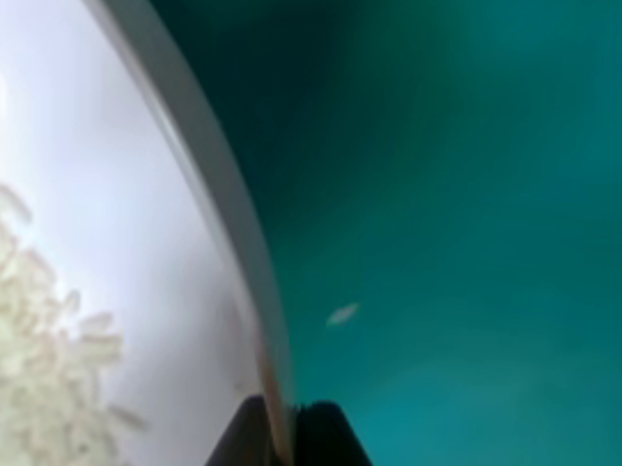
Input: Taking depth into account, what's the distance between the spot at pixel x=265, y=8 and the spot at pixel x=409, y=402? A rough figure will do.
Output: 10 cm
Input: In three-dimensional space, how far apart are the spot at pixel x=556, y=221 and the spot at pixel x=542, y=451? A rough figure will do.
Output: 6 cm
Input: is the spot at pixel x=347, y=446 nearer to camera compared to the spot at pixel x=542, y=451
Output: yes
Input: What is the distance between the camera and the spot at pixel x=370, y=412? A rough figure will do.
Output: 19 cm
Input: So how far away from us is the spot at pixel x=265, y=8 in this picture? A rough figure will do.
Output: 17 cm
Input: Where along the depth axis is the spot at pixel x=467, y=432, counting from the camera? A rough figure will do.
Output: 19 cm
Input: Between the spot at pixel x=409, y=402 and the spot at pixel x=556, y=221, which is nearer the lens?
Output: the spot at pixel x=556, y=221
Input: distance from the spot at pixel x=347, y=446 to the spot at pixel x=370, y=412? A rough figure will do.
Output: 12 cm
